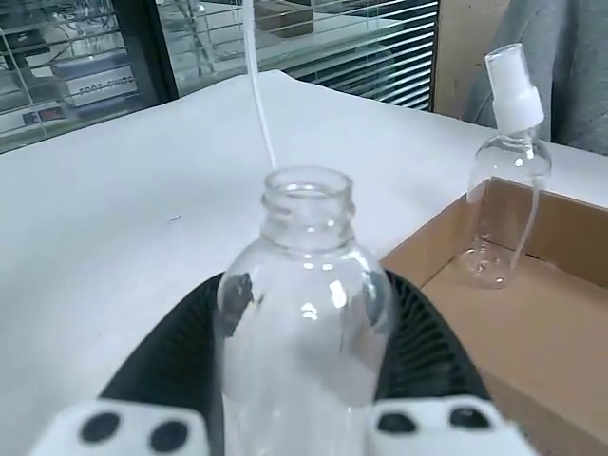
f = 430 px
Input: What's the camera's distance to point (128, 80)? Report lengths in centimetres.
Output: The depth is 65.5 centimetres.
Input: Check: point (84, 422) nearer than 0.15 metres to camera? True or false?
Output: True
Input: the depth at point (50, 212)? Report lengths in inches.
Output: The depth is 16.2 inches.
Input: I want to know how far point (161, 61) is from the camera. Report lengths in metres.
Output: It's roughly 0.648 metres from the lens.
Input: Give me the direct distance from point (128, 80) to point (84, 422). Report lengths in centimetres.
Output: It comes to 68.1 centimetres.
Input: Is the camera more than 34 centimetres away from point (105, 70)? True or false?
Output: True
